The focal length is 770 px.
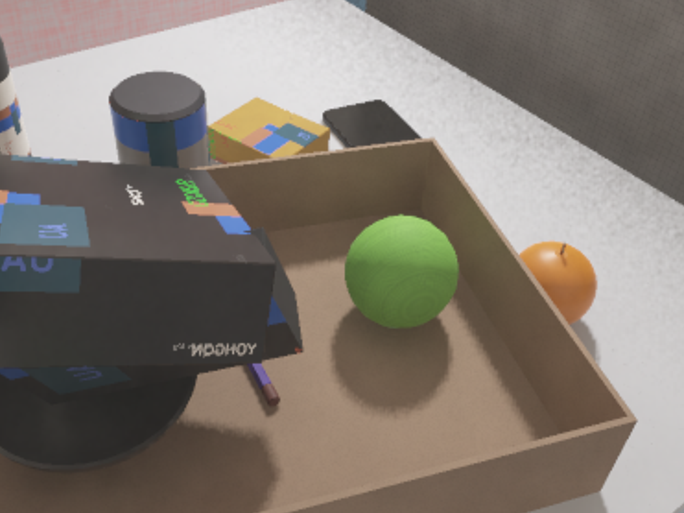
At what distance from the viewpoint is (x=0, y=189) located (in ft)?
1.422

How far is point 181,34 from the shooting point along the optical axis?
0.917 meters

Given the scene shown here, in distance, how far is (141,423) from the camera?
49.4cm

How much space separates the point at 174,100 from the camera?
595 millimetres

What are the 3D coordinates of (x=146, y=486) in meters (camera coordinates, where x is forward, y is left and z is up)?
(0.465, 0.118, -0.139)

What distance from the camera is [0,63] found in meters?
0.584

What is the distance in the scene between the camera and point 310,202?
25.32 inches

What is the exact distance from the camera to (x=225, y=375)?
53.3 cm

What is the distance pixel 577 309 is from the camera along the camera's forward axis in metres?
0.556

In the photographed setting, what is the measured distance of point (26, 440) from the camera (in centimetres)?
47.4

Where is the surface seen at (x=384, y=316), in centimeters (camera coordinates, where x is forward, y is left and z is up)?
(53.9, -3.0, -4.2)
